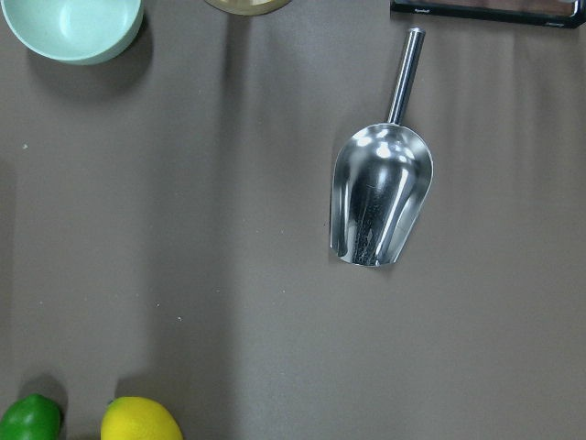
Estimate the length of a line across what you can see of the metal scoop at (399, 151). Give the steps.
Physical span: about 8.4 cm
Edge pixels: (355, 134), (433, 165)
Span in pixels = sqrt((433 - 355)^2 + (165 - 134)^2) = 84 px
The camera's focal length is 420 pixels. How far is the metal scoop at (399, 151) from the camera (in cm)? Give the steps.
Depth = focal length * physical span / span in pixels = 420 * 8.4 / 84 = 42.0 cm
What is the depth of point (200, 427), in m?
0.449
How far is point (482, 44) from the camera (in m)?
0.470
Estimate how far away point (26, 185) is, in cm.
45.2
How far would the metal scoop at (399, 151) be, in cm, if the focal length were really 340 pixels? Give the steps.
Depth = focal length * physical span / span in pixels = 340 * 8.4 / 84 = 34.0 cm
